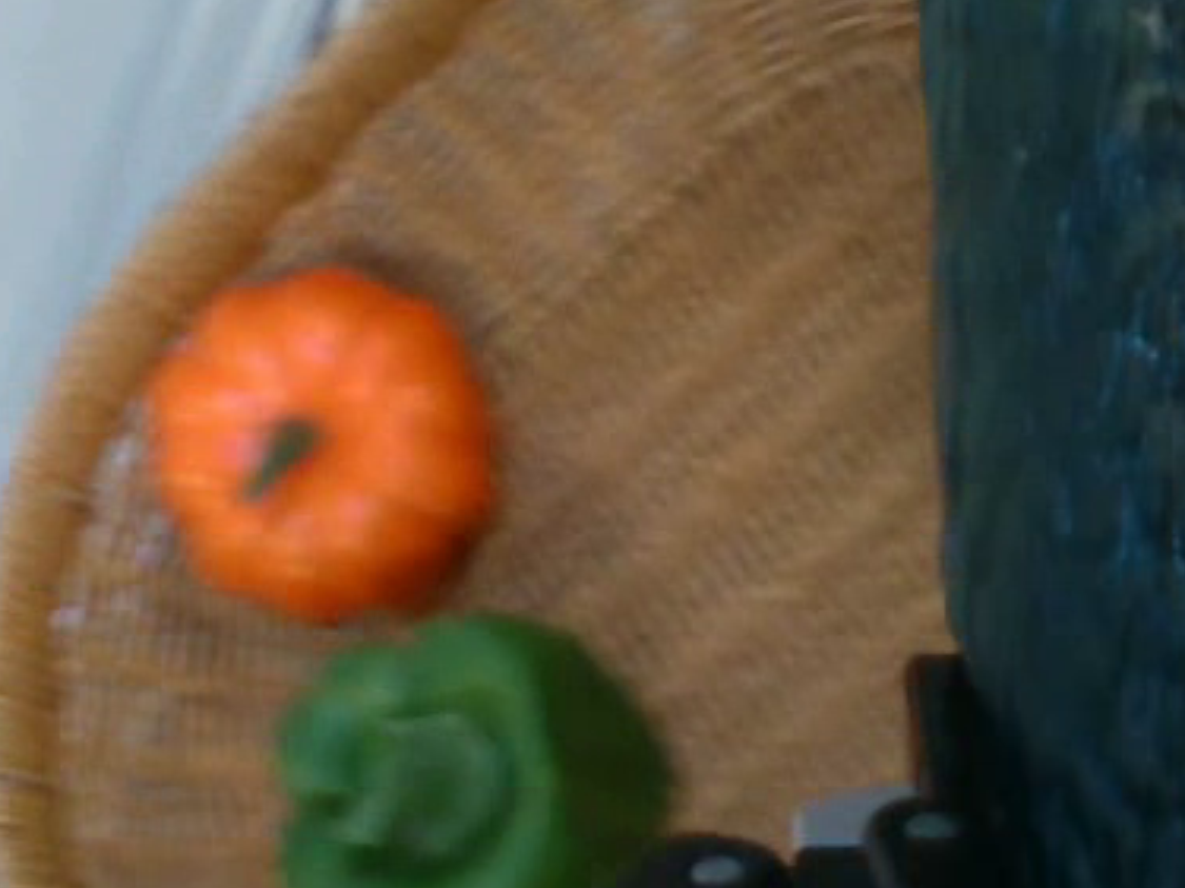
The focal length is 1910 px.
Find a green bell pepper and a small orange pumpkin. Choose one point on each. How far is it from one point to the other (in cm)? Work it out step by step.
Green bell pepper: pixel (453, 788), depth ≈ 38.2 cm
Small orange pumpkin: pixel (330, 447), depth ≈ 43.0 cm
Difference across the image ≈ 7.7 cm
Depth difference = 43.0 - 38.2 = 4.8 cm
Distance = sqrt(difference across the image^2 + depth difference^2) = sqrt(7.7^2 + 4.8^2) = 9.1 cm
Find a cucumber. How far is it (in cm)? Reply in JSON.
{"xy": [1101, 273], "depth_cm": 15.7}
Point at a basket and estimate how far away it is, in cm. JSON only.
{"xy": [703, 181], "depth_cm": 47.5}
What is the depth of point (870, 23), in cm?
46.4
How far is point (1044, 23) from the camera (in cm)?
16.0
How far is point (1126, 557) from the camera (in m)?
0.156
